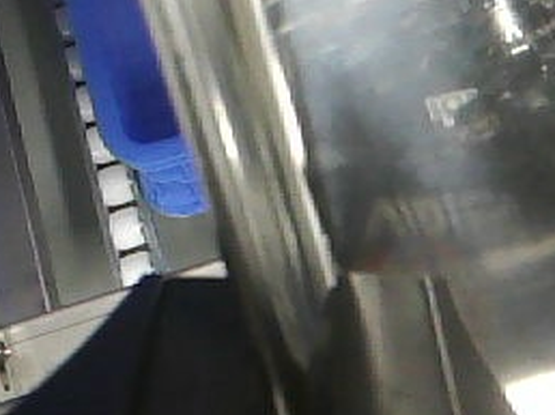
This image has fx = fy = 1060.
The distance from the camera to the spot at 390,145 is 145 mm.
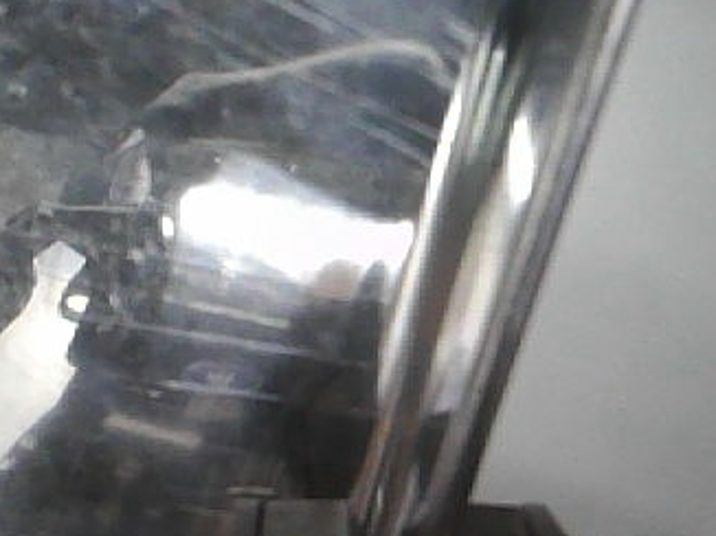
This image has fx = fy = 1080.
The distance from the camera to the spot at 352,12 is 161 mm.
